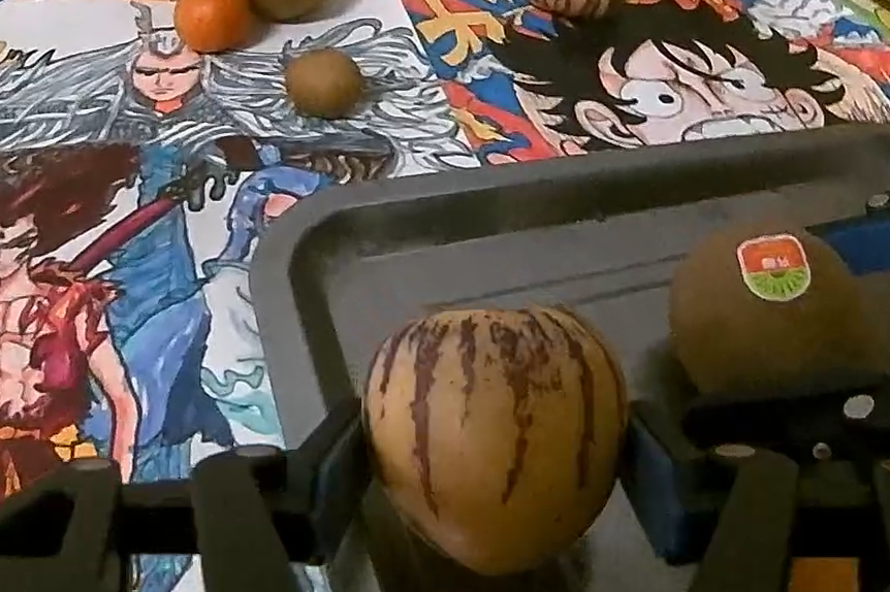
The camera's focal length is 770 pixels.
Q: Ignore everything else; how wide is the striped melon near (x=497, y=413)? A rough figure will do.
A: 4 centimeters
